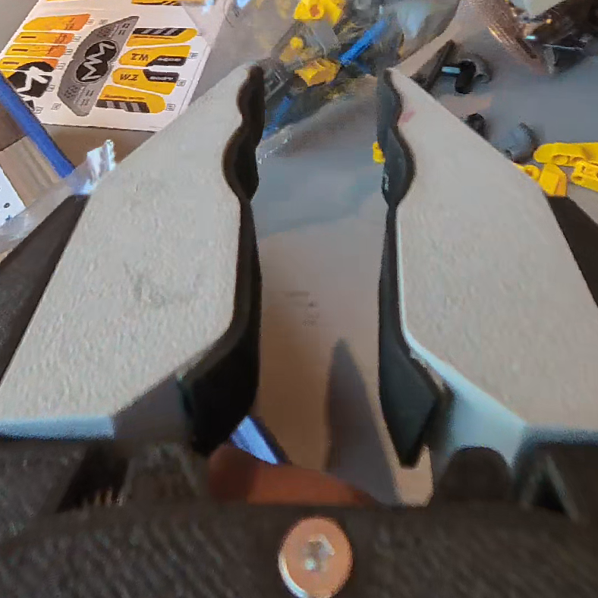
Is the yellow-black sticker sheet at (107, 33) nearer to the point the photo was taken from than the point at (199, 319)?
no

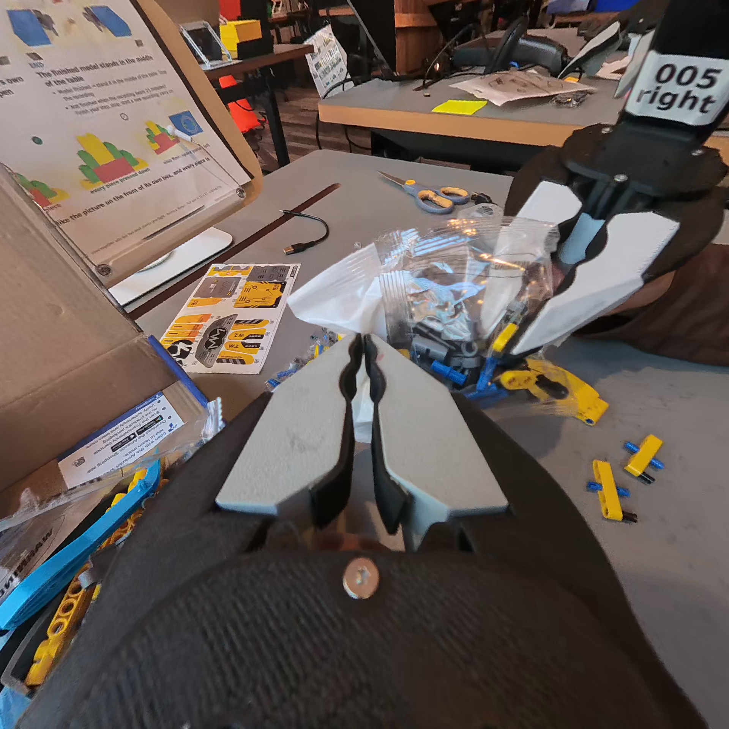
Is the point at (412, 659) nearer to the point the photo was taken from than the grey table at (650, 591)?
yes

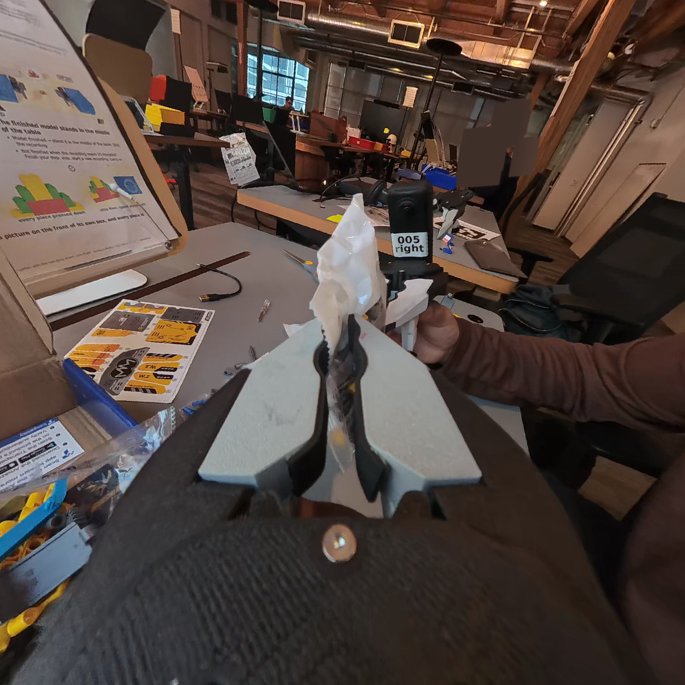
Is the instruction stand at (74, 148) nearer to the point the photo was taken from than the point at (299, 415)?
no

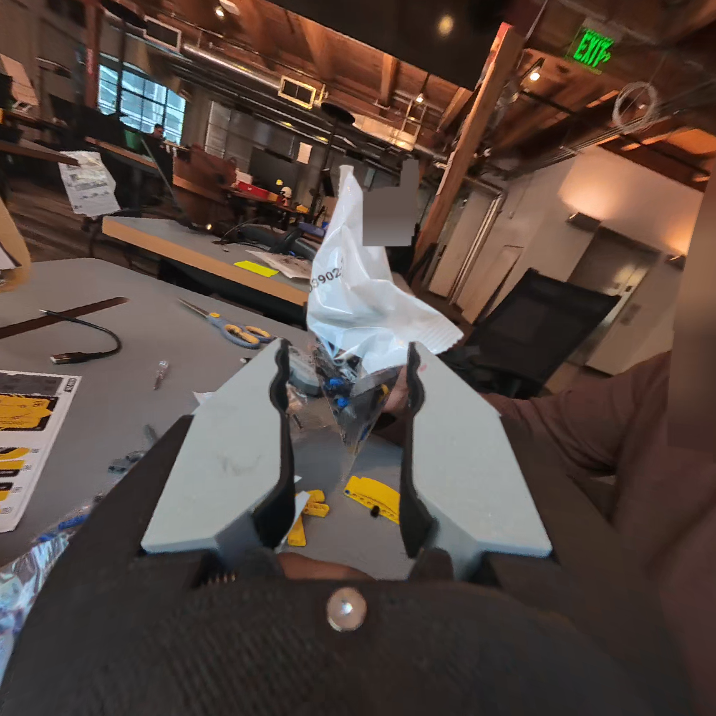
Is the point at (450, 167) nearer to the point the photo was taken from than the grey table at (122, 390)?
no

